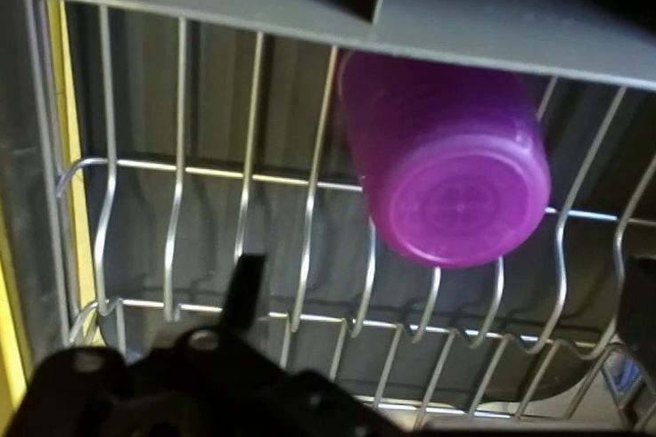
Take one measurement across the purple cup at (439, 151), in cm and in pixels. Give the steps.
True size ≈ 5.8 cm
Endpoints: (358, 171), (538, 129)
Size in the image = √((538 - 358)² + (171 - 129)²) = 185 px
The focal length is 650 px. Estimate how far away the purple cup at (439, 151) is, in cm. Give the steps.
Distance from the camera = focal length × true size / size in the image = 650 × 5.8 / 185 = 20.4 cm
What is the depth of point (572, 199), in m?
0.310
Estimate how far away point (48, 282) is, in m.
0.279
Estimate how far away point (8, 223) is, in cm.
23.1
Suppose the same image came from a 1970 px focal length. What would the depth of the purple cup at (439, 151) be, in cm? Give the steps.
Distance from the camera = focal length × true size / size in the image = 1970 × 5.8 / 185 = 61.8 cm
